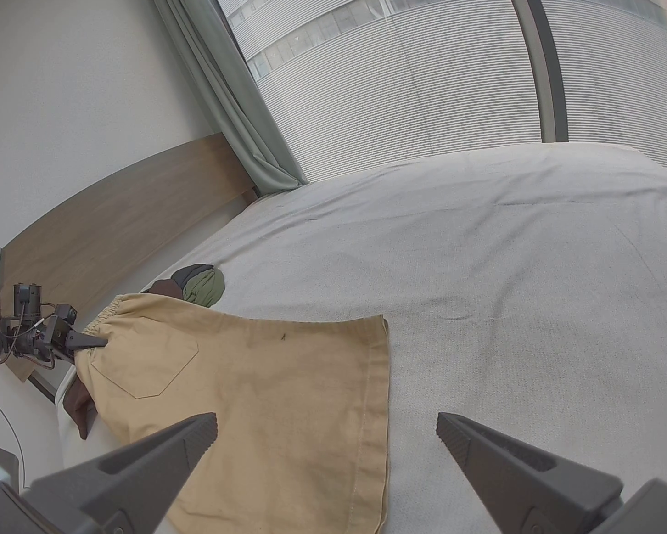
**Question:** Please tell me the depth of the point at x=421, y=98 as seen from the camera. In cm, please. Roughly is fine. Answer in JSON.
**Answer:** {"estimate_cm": 96}

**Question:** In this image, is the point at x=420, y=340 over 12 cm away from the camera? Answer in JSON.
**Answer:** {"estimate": true}

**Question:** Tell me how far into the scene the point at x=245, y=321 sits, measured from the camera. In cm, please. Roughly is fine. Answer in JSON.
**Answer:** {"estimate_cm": 31}

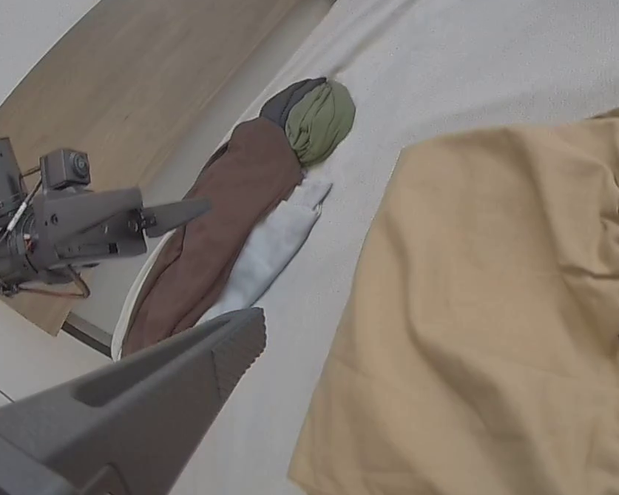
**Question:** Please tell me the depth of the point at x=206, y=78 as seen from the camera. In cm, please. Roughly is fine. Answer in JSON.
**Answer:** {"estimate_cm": 98}

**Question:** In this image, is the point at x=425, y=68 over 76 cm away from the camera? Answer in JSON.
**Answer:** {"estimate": false}

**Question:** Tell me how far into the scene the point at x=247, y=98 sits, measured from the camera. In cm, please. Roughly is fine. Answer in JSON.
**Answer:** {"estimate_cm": 107}

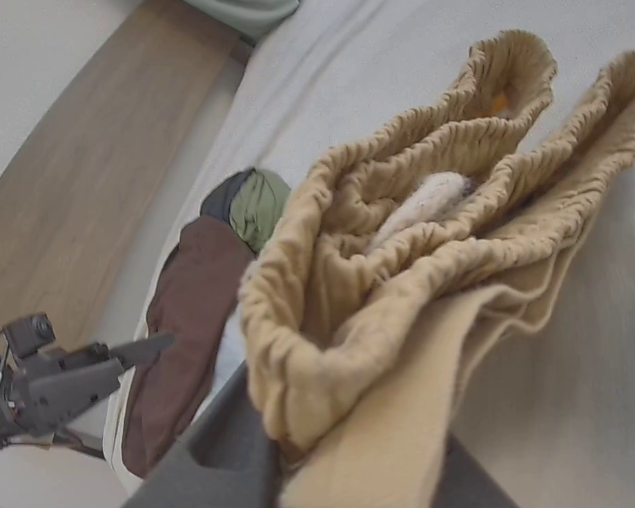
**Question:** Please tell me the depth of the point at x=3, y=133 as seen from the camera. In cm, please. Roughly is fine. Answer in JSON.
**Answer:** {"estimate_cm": 75}

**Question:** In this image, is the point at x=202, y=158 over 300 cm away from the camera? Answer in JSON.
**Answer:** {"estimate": false}

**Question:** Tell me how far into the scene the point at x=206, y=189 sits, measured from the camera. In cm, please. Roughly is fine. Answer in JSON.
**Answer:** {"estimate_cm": 85}

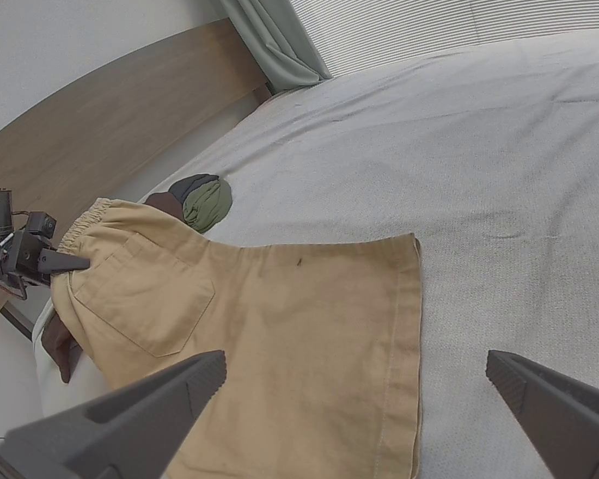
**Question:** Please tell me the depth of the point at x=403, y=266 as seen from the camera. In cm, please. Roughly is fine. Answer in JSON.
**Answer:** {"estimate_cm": 24}

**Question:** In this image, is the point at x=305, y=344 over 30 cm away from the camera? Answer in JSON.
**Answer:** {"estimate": false}

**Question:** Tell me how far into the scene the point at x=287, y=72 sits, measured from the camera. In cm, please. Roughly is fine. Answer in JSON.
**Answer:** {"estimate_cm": 119}

